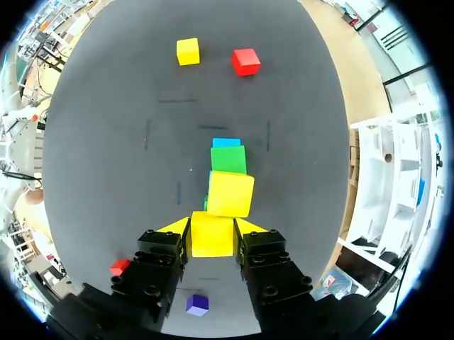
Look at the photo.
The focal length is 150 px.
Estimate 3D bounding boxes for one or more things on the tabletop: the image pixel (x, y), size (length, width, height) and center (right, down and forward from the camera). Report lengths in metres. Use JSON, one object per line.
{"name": "red cube", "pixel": [245, 61], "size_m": [0.035, 0.033, 0.029], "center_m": [0.027, -0.150, 0.172]}

